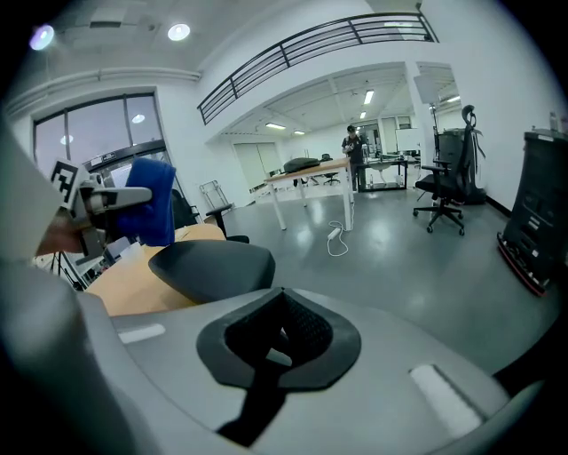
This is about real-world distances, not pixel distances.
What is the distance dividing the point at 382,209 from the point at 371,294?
139.8cm

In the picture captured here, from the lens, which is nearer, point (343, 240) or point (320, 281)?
point (320, 281)

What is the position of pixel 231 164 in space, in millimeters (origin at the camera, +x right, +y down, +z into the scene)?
(-1943, -2035, 4476)

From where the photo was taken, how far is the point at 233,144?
454.7cm

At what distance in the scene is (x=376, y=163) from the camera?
2.106m

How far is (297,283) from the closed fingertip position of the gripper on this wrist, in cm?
105.0

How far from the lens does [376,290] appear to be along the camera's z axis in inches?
29.89

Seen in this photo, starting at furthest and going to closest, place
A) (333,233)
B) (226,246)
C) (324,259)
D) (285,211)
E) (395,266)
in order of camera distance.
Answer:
(285,211) → (333,233) → (324,259) → (395,266) → (226,246)

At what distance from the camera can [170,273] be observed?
0.437 feet

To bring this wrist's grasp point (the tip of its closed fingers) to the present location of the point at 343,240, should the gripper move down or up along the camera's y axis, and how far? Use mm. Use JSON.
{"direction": "down", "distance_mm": 154}

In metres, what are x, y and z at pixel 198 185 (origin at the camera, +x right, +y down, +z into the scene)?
(-2.537, -1.046, 3.479)

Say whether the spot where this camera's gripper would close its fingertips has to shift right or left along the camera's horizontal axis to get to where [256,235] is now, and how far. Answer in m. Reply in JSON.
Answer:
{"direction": "left", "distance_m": 0.429}

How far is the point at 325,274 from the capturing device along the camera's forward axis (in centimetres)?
104.2

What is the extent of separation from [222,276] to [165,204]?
7.69 inches

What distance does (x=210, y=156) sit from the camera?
3.754 meters

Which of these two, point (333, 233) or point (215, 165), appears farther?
point (215, 165)

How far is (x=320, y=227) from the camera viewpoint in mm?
1750

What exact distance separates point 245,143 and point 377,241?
5840 millimetres

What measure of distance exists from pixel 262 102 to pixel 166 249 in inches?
134.60

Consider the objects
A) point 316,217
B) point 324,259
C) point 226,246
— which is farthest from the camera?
point 316,217

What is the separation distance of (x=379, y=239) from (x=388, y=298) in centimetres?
65.8

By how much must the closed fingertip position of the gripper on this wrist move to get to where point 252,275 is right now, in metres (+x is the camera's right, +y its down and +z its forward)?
(-0.021, -0.007, 0.002)

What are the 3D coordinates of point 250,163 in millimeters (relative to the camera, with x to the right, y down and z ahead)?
(-1460, -2444, 5412)

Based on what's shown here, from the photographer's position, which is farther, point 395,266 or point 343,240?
point 343,240

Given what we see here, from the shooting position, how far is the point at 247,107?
253.4cm

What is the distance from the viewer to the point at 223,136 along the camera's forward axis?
406.2 centimetres

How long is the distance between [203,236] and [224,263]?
381 millimetres
